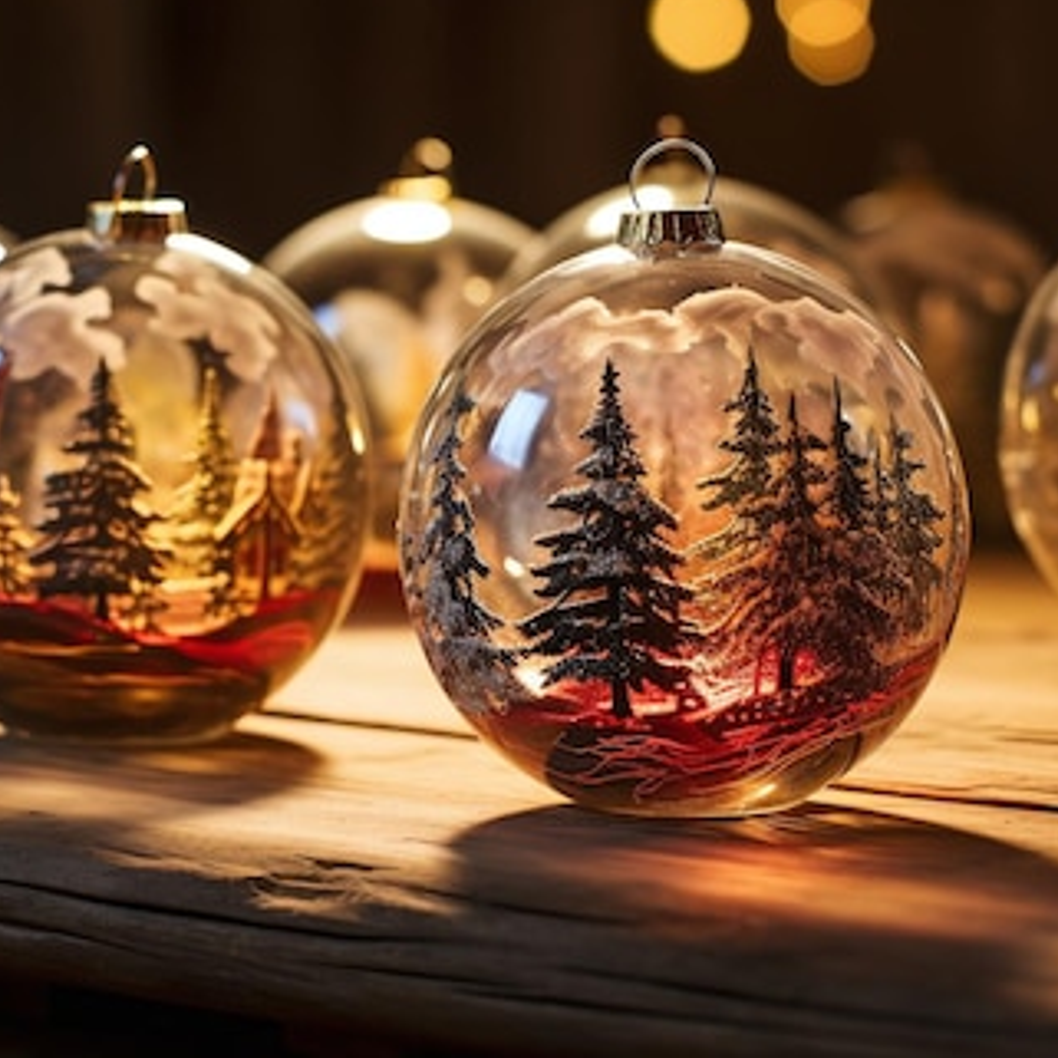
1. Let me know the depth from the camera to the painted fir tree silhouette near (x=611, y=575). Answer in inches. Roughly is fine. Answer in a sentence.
Looking through the camera, the painted fir tree silhouette near (x=611, y=575) is about 22 in away.
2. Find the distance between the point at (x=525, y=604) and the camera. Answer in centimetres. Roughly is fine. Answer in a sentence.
The z-distance from the camera to the point at (x=525, y=604) is 58 cm.
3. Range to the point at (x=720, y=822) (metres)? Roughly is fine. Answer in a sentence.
The depth of the point at (x=720, y=822) is 0.60 m.
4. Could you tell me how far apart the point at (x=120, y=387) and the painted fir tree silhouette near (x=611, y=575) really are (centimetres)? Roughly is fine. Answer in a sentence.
Taking depth into account, the point at (x=120, y=387) and the painted fir tree silhouette near (x=611, y=575) are 10 cm apart.
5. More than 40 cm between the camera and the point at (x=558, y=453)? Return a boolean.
true
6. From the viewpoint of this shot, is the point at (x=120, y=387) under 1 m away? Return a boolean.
true
